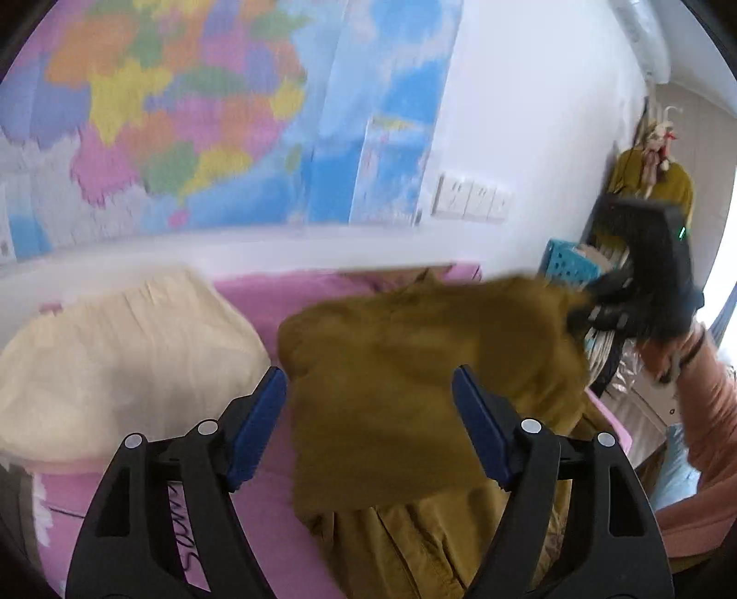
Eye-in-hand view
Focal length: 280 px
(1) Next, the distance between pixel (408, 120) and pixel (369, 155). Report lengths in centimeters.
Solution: 9.5 cm
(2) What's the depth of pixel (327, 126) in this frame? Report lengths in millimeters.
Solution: 350 mm
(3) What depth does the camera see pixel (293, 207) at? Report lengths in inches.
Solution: 16.1 in
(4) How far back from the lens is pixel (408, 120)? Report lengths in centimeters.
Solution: 39.8 cm
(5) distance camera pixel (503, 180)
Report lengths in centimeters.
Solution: 56.8 cm
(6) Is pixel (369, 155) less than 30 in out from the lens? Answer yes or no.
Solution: yes
